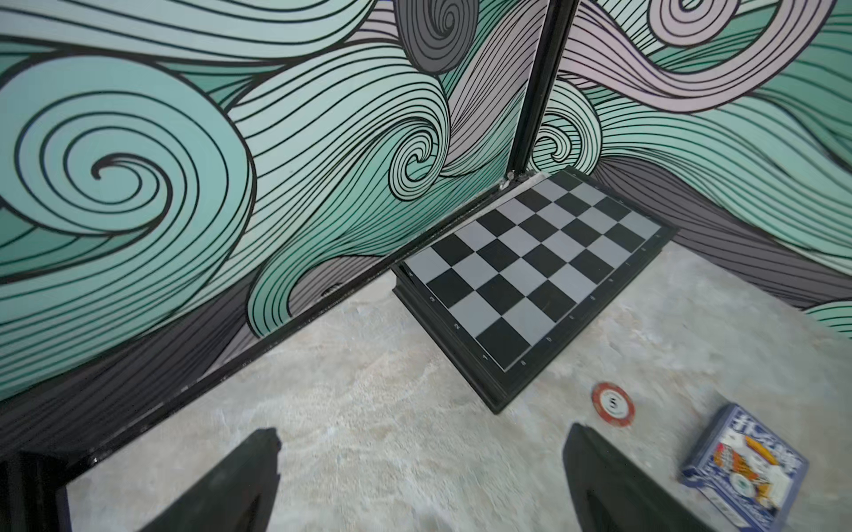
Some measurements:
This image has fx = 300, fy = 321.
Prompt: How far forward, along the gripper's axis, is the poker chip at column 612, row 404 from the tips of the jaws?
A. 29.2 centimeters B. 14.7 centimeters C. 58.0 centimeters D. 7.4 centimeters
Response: B

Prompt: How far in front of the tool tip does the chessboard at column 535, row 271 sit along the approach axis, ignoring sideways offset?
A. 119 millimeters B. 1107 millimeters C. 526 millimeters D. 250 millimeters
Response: D

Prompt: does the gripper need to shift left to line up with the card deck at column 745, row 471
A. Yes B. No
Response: B

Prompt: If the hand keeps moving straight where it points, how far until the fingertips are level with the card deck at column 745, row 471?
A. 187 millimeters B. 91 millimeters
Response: B

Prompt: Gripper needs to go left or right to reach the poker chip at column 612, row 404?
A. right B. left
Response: A

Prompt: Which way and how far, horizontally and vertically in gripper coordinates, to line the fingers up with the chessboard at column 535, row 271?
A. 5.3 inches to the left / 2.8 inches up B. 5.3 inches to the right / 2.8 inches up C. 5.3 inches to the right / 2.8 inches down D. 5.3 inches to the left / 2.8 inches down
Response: C

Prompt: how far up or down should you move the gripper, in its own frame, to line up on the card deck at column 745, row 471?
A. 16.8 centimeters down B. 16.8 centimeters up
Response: A

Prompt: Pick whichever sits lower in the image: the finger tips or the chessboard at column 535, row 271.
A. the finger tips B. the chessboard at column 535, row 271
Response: A

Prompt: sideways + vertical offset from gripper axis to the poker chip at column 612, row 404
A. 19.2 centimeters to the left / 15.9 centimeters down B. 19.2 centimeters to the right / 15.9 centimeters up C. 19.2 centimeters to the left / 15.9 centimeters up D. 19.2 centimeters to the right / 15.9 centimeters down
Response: D

